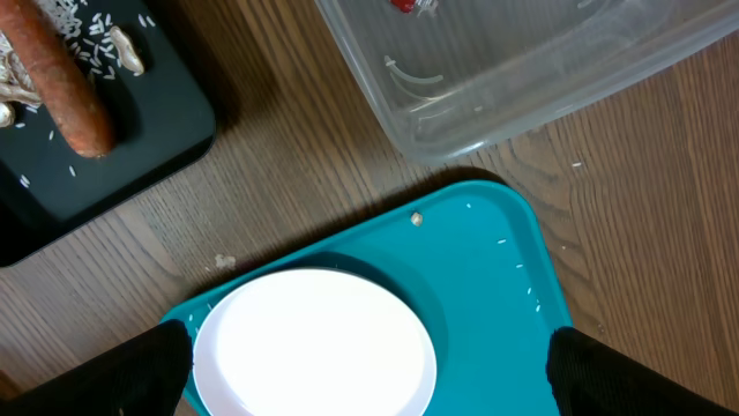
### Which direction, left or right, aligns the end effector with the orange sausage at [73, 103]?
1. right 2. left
2. left

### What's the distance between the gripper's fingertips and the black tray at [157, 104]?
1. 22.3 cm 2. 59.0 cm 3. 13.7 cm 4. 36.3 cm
1. 22.3 cm

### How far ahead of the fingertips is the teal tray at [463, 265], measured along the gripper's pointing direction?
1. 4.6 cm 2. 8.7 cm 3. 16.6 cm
3. 16.6 cm

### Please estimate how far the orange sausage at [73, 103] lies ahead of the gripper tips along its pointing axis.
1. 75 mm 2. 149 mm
2. 149 mm

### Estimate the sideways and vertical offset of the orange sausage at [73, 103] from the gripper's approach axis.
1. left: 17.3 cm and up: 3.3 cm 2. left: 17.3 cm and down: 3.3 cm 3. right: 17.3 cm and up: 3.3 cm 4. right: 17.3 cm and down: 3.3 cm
1. left: 17.3 cm and up: 3.3 cm

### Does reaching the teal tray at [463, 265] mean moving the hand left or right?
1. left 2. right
2. right

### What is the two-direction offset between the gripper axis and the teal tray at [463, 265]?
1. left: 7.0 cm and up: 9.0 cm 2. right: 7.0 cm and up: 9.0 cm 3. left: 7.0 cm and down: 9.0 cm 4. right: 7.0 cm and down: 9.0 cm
4. right: 7.0 cm and down: 9.0 cm

